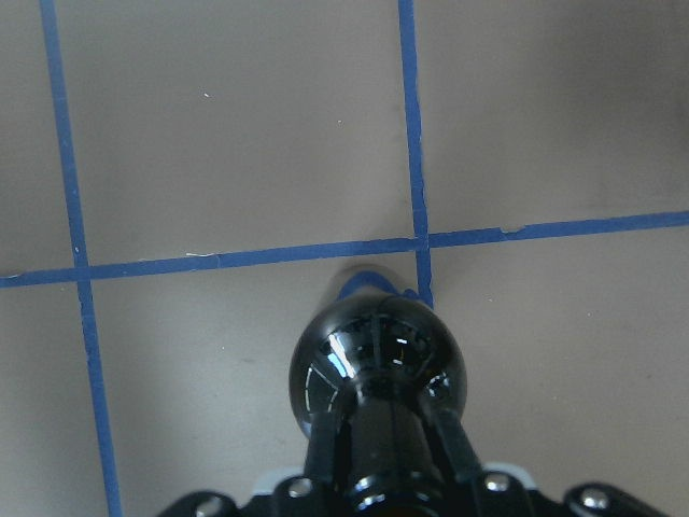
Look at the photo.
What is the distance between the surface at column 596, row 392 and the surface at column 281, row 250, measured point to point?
24.5 cm
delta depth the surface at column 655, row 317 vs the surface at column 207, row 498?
24.1 cm
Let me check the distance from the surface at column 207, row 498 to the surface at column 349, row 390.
7.1 cm
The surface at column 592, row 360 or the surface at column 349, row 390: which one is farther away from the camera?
the surface at column 592, row 360
